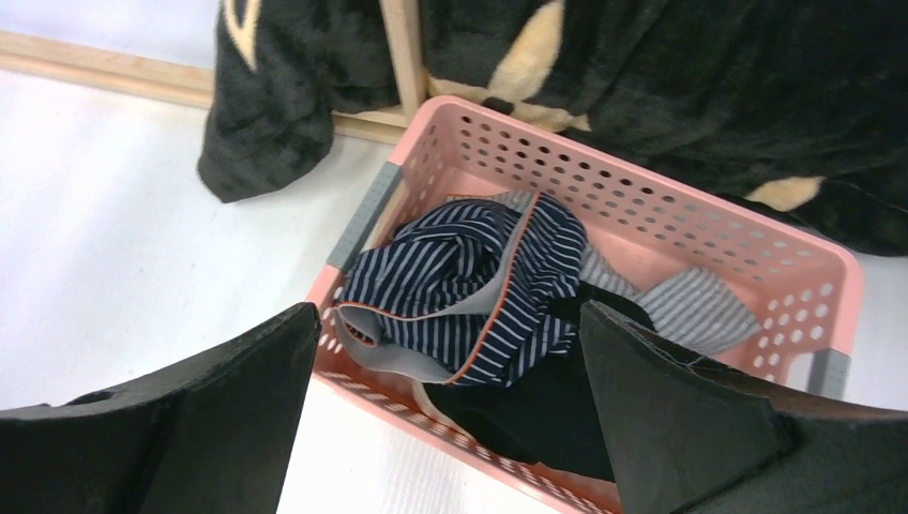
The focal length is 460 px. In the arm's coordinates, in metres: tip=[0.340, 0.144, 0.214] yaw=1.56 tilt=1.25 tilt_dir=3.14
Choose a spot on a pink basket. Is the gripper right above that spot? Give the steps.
Pink basket: at (663, 229)
Where the gripper would land: (453, 365)
Gap right in the image ≈ 0.152 m
Gap up in the image ≈ 0.102 m
Image right, in the arm's axes = (cos(yaw), sin(yaw)) = (cos(1.56), sin(1.56)) = (0.011, 1.000)
Image up, in the arm's axes = (-sin(yaw), cos(yaw)) = (-1.000, 0.011)
Move = gap right × image right + gap up × image up = 0.152 × (0.011, 1.000) + 0.102 × (-1.000, 0.011) = (-0.100, 0.153) m
Target = tip + move = (0.340, 0.144) + (-0.100, 0.153) = (0.240, 0.297) m
Length of the move = √((-0.100)² + 0.153²) = 0.183 m
Lined up (within 0.02 m)? 0.183 ≥ 0.02, so no
